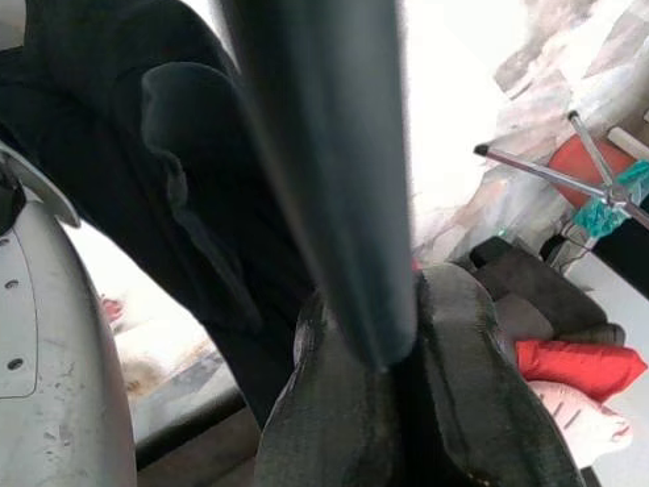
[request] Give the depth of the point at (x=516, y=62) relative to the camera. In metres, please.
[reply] Seen from the camera, the point at (x=516, y=62) lies at a depth of 1.146 metres.
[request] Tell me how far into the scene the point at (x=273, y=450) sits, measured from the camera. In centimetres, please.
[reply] The camera is separated from the point at (x=273, y=450) by 6.2 centimetres.
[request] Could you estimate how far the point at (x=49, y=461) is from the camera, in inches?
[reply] The point at (x=49, y=461) appears at a camera distance of 8.2 inches.
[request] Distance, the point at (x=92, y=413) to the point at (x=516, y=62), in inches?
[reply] The vector from the point at (x=92, y=413) to the point at (x=516, y=62) has a length of 45.3 inches.
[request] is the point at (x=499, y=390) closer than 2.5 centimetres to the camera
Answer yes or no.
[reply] no
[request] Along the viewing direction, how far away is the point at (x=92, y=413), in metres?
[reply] The distance from the camera to the point at (x=92, y=413) is 0.236 metres.
